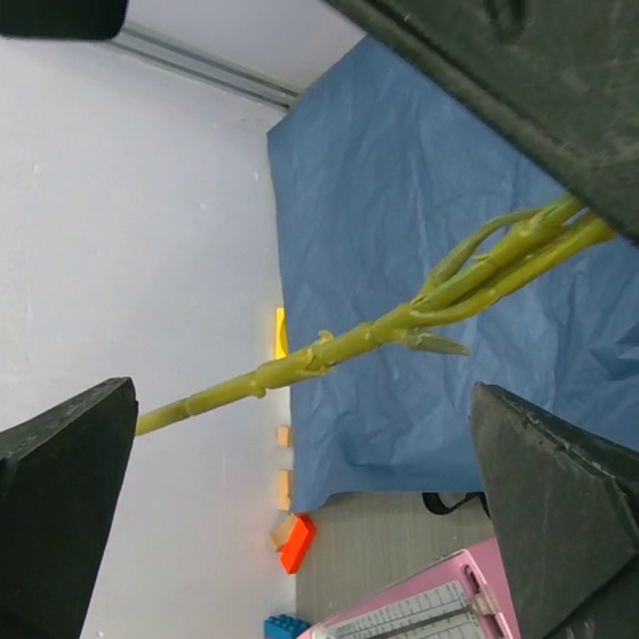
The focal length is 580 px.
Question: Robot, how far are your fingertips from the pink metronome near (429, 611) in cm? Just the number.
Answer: 32.3

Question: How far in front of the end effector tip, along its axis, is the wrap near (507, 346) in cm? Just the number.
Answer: 21.9

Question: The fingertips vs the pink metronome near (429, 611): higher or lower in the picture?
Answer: higher

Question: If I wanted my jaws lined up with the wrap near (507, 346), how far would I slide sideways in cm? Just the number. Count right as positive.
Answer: 17.3

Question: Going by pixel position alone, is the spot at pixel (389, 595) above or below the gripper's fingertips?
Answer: below

